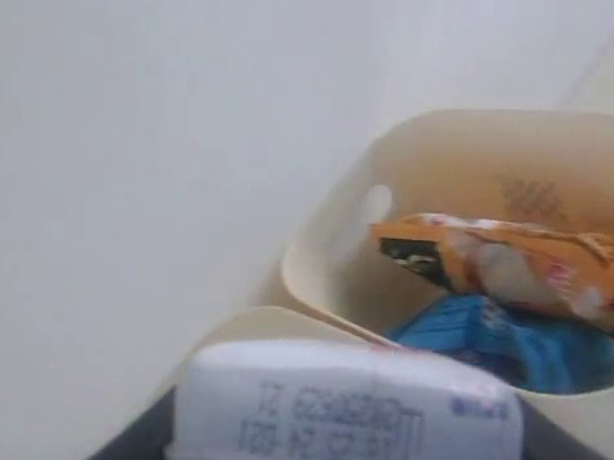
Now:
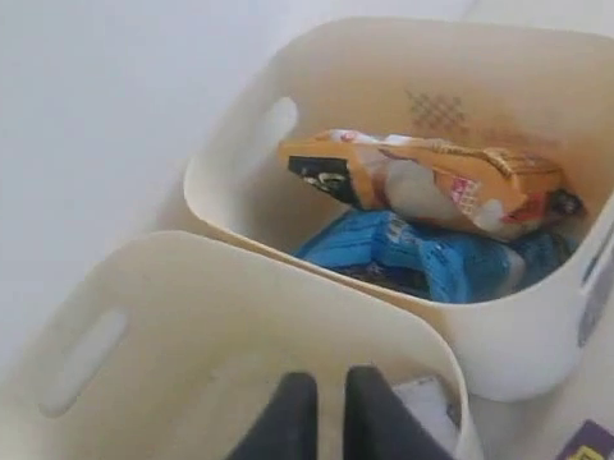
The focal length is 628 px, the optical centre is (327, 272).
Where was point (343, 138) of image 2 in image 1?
[433, 221]
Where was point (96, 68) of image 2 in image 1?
[210, 159]
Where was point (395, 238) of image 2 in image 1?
[490, 323]
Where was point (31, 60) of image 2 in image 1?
[155, 153]
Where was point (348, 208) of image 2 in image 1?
[442, 292]
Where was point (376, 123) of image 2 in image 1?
[469, 207]
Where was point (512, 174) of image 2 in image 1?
[610, 260]
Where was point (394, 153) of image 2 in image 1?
[485, 237]
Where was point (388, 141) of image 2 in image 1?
[478, 224]
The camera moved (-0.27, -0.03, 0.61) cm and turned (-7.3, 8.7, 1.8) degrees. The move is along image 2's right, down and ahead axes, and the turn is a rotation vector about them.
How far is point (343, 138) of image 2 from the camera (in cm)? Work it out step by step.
In image 1: (433, 221)
Lens distortion: small
Without the rotation = (433, 221) rotated by (7.3, -8.7, -1.8) degrees = (335, 138)
Shift in x = 335 - 343 = -8 px, too small to triangulate
Estimated depth ≈ 34.0 cm
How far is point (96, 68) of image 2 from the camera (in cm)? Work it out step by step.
In image 1: (210, 159)
Lens distortion: small
Without the rotation = (210, 159) rotated by (7.3, -8.7, -1.8) degrees = (97, 73)
Shift in y = 73 - 68 = 5 px, too small to triangulate
Estimated depth ≈ 33.2 cm
